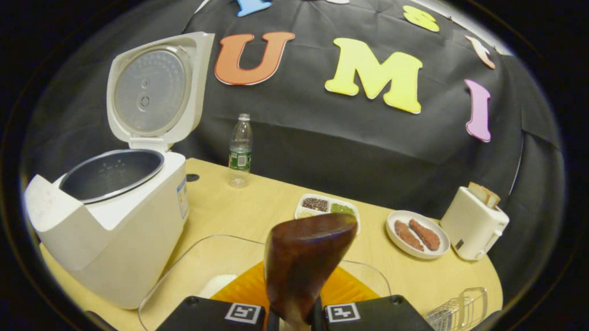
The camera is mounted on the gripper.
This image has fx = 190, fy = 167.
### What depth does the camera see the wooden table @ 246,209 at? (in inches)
15.8 in

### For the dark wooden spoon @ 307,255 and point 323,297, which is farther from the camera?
Point 323,297

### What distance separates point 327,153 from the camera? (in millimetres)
626 mm

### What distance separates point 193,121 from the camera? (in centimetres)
24.8 cm

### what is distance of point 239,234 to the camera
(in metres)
0.311 m

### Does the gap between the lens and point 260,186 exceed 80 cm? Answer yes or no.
No

